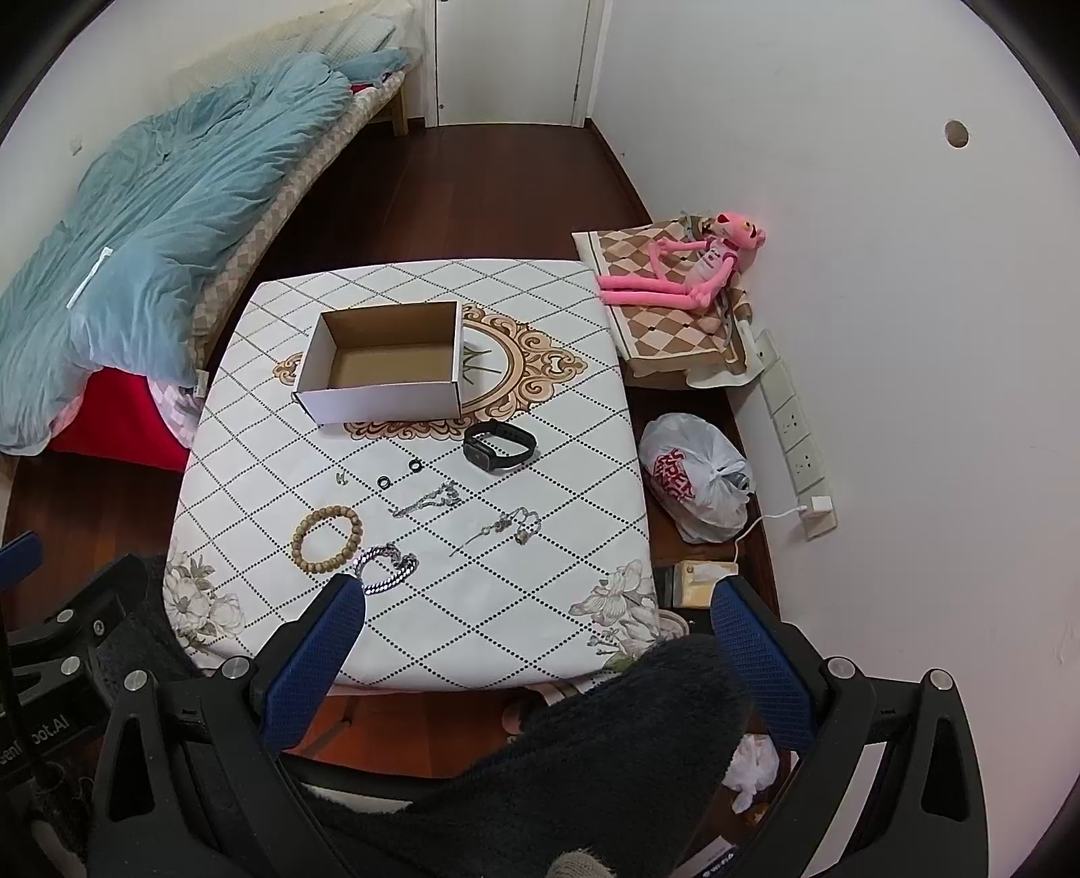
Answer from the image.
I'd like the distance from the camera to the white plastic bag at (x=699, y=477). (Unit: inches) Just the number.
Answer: 29.5
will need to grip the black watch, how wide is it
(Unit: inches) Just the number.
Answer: 3.0
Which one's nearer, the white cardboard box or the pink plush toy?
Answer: white cardboard box
